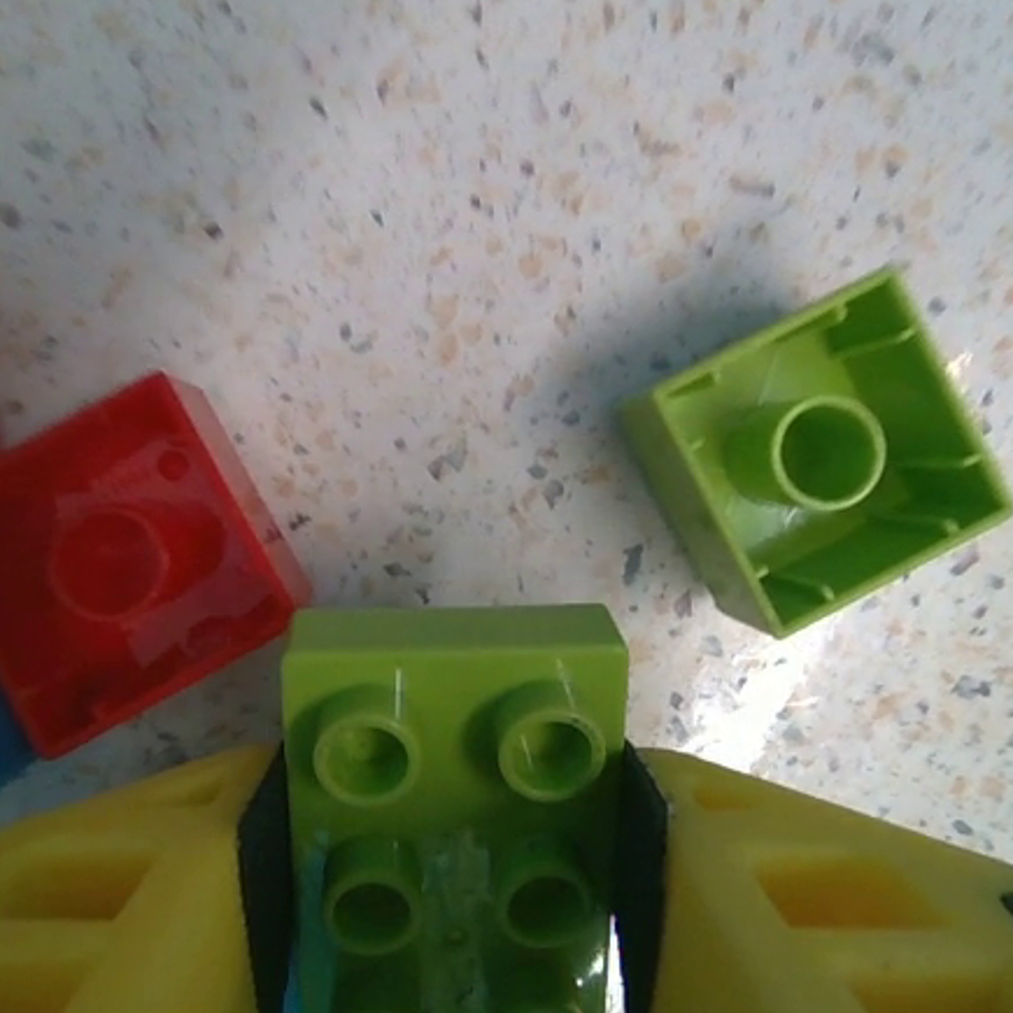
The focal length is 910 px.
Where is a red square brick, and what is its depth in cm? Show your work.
Location: (105, 557)
Endpoints: (43, 432), (182, 688)
Span in pixels = sqrt((182 - 43)^2 + (688 - 432)^2) = 291 px
True span: about 3.1 cm
Distance = focal length * true span / span in pixels = 910 * 3.1 / 291 = 9.7 cm
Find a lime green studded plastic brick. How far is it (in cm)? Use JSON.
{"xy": [448, 709], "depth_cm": 8.3}
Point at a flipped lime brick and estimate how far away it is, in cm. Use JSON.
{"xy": [823, 452], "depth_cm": 11.0}
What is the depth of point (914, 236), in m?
0.13
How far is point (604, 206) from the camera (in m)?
0.12
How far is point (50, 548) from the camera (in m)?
0.10
